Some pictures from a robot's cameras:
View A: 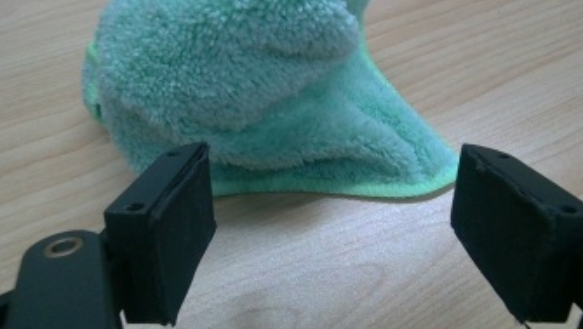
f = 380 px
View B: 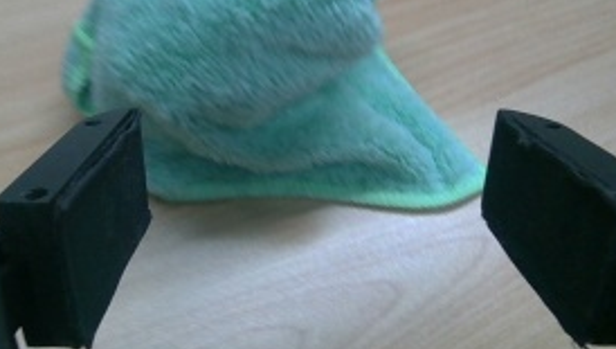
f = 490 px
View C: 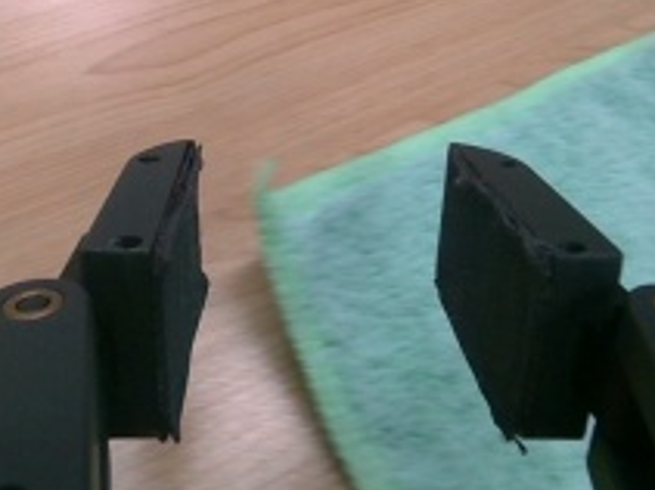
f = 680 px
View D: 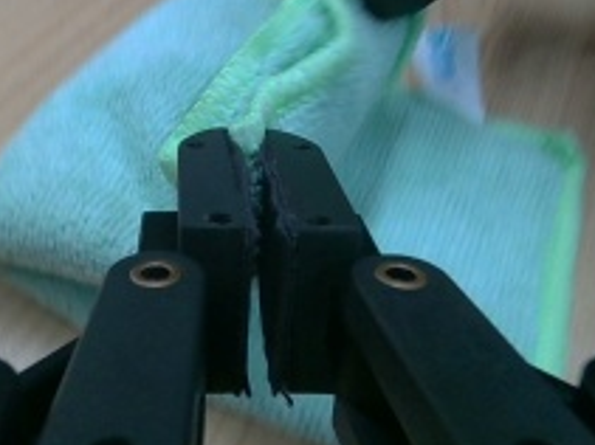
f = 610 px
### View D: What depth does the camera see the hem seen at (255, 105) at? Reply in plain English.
I'd estimate 12 centimeters.

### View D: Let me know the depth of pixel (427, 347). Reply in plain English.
The depth is 7 centimeters.

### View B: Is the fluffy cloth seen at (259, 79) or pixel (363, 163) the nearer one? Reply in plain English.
The fluffy cloth seen at (259, 79) sits closer.

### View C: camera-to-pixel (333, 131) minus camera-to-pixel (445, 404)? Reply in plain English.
3 centimeters, approximately.

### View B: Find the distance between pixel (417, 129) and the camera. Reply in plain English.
It's roughly 20 centimeters from the lens.

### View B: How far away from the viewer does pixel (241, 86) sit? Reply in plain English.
Approximately 14 centimeters.

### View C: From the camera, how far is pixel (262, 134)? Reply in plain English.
Depth: 17 centimeters.

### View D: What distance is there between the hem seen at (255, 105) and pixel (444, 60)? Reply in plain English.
Straight line: 13 centimeters.

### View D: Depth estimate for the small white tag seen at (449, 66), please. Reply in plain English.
Around 22 centimeters.

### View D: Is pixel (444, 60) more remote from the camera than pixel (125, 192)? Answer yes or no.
yes

